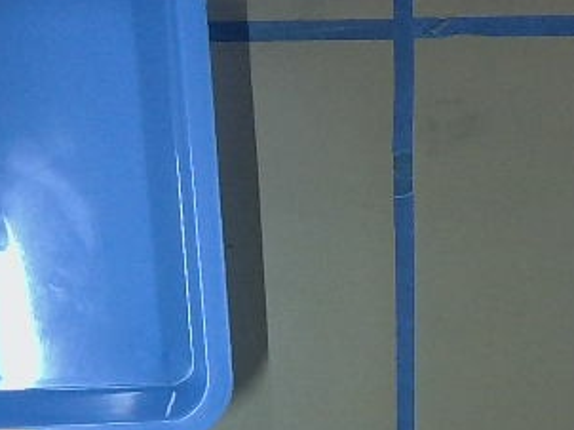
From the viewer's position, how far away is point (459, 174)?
464 millimetres

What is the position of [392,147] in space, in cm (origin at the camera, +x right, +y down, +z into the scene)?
(5.5, -3.5, 46.6)

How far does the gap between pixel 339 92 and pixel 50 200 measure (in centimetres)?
16.2

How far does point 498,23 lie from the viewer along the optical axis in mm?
453

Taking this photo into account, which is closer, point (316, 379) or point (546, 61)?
point (546, 61)

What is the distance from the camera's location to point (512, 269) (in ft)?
1.533

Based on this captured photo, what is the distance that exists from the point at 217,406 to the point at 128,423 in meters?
0.048

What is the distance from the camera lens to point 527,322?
47.0 cm

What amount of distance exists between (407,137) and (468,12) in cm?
7.0

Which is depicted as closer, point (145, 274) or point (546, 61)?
point (546, 61)

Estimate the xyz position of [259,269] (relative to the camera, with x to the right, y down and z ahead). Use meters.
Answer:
(-0.015, 0.029, 0.480)

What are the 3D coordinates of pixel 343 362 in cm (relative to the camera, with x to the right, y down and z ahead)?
(3.1, 8.1, 48.2)

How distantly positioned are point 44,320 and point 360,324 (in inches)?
6.70

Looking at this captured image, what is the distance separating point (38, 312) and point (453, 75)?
0.254 metres

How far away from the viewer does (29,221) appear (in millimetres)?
487

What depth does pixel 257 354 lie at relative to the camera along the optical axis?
0.486 m

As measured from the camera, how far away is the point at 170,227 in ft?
1.578

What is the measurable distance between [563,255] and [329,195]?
0.130 metres

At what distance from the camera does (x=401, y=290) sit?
474mm

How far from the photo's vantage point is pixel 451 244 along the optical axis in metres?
0.469
